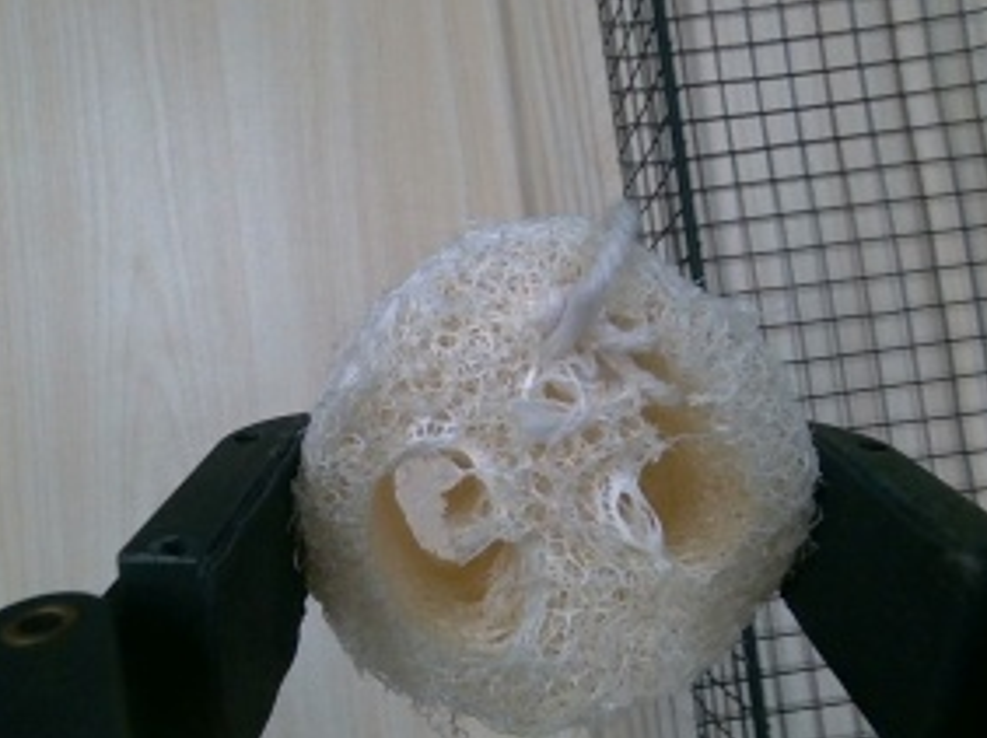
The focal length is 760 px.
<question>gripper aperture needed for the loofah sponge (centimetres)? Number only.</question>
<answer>5</answer>
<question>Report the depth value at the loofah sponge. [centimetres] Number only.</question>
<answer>7</answer>
